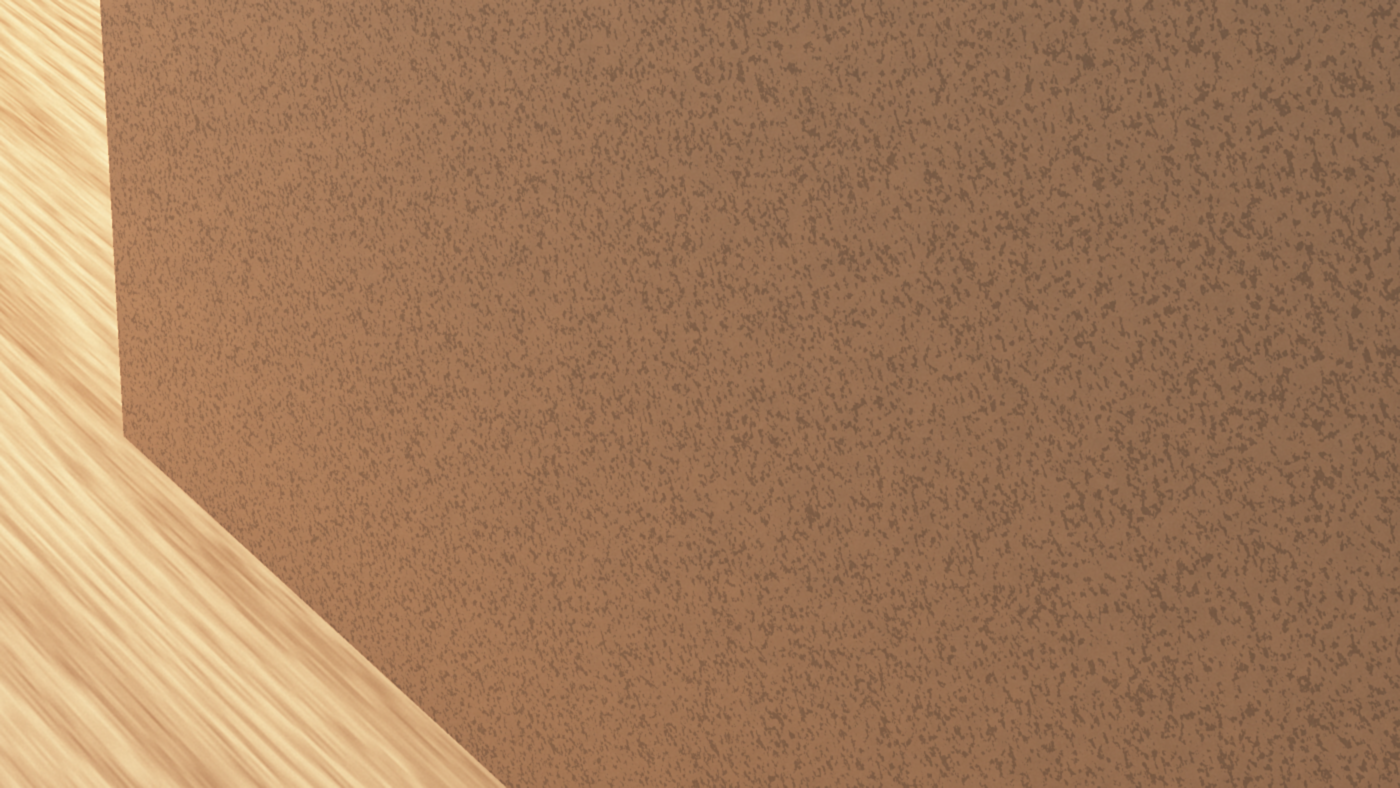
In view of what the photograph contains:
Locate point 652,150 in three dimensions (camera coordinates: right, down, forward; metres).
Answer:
(-0.005, -0.028, 0.348)

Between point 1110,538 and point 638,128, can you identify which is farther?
point 638,128

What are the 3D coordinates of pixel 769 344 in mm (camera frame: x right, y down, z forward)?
(8, -6, 338)

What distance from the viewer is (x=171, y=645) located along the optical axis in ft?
1.465

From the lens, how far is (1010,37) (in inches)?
11.47

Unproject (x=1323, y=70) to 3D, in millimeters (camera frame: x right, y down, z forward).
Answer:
(53, -28, 259)

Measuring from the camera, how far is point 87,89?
63.4 cm

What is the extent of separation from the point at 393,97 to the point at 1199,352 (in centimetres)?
14.9

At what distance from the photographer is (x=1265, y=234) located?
26.9 cm

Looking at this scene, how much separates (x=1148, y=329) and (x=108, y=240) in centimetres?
32.3

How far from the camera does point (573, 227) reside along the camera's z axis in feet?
1.204

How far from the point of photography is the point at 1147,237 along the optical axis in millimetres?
282

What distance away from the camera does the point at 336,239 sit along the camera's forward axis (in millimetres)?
420

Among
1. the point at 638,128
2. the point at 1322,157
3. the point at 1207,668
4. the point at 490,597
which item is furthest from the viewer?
the point at 490,597

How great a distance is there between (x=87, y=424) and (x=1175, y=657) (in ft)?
0.850

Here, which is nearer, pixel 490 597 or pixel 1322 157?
pixel 1322 157

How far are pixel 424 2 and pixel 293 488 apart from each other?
97 mm

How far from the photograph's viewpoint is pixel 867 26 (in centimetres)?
30.9

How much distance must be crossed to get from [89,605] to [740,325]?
154 millimetres

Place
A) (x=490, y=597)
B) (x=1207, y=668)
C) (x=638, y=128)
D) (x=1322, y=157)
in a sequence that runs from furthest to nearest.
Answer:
(x=490, y=597) > (x=638, y=128) > (x=1207, y=668) > (x=1322, y=157)

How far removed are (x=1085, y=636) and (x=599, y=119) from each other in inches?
3.61

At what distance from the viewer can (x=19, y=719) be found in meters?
0.428

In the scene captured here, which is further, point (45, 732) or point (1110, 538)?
point (45, 732)
